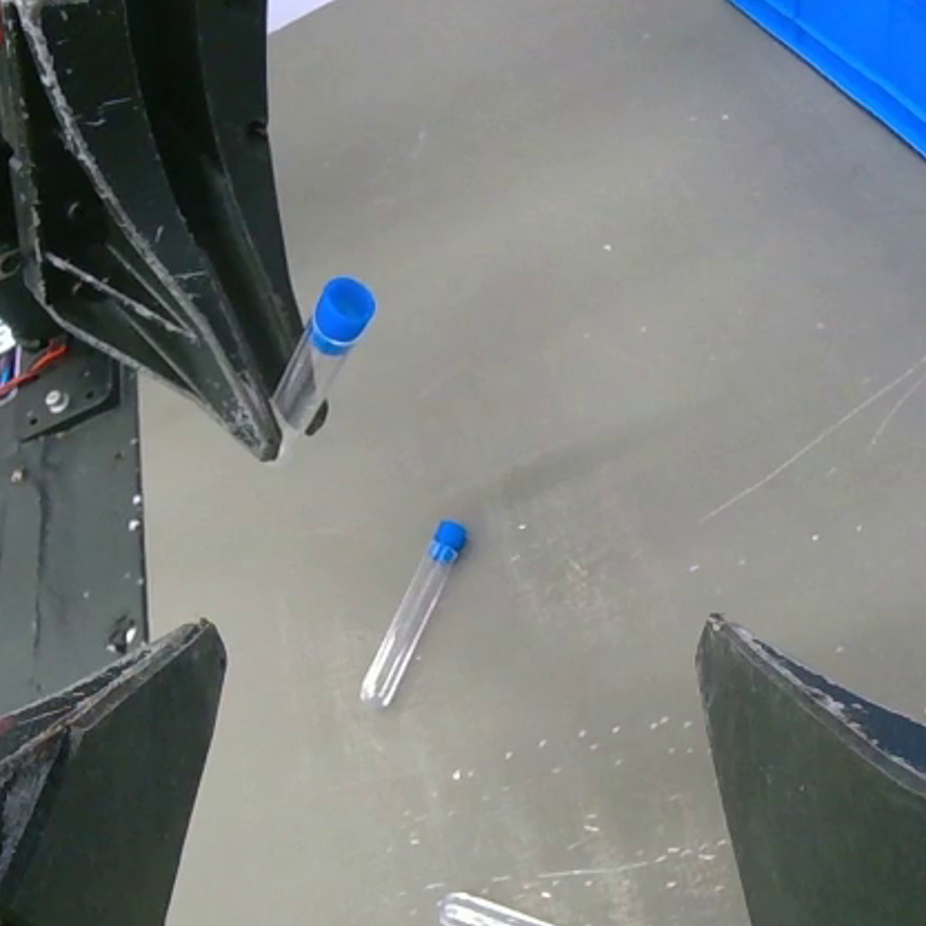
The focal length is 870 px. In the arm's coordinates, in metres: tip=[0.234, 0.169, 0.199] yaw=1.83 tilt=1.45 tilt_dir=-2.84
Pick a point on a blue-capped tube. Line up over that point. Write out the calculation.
Blue-capped tube: at (420, 600)
Spot straight below the gripper: (627, 870)
Error right in the picture ≈ -0.081 m
Error up in the picture ≈ 0.118 m
Picture right, in the arm's axes = (cos(yaw), sin(yaw)) = (cos(1.83), sin(1.83)) = (-0.256, 0.967)
Picture up, in the arm's axes = (-sin(yaw), cos(yaw)) = (-0.967, -0.256)
Move = error right · picture right + error up · picture up = -0.081 · (-0.256, 0.967) + 0.118 · (-0.967, -0.256) = (-0.093, -0.109) m
Goal = tip + move = (0.234, 0.169) + (-0.093, -0.109) = (0.141, 0.060) m
Length of the move = √((-0.093)² + (-0.109)²) = 0.143 m
Lined up already (within 0.02 m)? 0.143 ≥ 0.02, so no
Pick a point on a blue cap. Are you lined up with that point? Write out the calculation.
Blue cap: at (345, 307)
Spot straight below the gripper: (627, 870)
Error right in the picture ≈ -0.028 m
Error up in the picture ≈ 0.088 m
Picture right, in the arm's axes = (cos(yaw), sin(yaw)) = (cos(1.83), sin(1.83)) = (-0.256, 0.967)
Picture up, in the arm's axes = (-sin(yaw), cos(yaw)) = (-0.967, -0.256)
Move = error right · picture right + error up · picture up = -0.028 · (-0.256, 0.967) + 0.088 · (-0.967, -0.256) = (-0.078, -0.050) m
Goal = tip + move = (0.234, 0.169) + (-0.078, -0.050) = (0.156, 0.119) m
Length of the move = √((-0.078)² + (-0.050)²) = 0.093 m
Lined up (within 0.02 m)? 0.093 ≥ 0.02, so no
